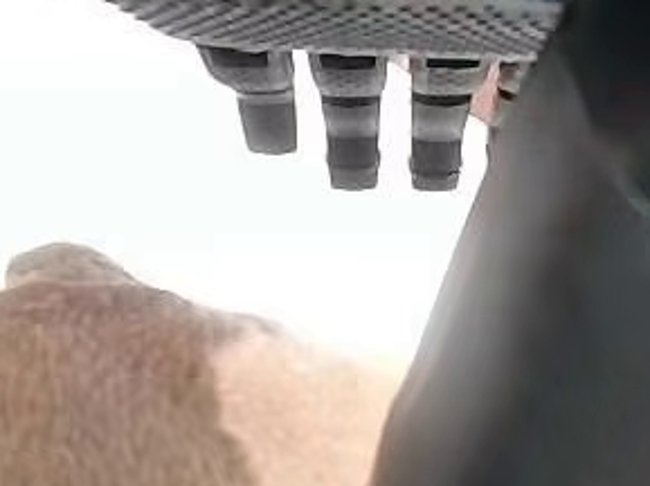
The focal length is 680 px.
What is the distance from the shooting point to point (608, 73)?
5.1 cm

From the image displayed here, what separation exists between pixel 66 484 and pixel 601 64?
0.103m

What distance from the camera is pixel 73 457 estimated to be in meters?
0.115

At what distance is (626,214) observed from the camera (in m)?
0.049

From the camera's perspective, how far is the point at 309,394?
0.420ft

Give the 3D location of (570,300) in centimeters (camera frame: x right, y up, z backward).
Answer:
(1.9, -0.5, -5.3)

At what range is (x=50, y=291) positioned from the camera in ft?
0.420

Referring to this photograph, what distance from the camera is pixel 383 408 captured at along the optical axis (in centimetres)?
13.2

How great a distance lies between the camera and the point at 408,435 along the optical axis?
0.232 feet

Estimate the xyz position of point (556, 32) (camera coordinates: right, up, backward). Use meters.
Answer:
(0.021, 0.019, -0.059)

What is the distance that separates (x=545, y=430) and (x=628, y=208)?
20 millimetres

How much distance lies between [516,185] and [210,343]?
80 mm

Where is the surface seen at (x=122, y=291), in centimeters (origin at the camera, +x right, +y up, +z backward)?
(-3.8, -0.9, -13.1)

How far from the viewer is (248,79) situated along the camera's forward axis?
120mm

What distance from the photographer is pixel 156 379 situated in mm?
121

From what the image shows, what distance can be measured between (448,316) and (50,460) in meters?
0.079
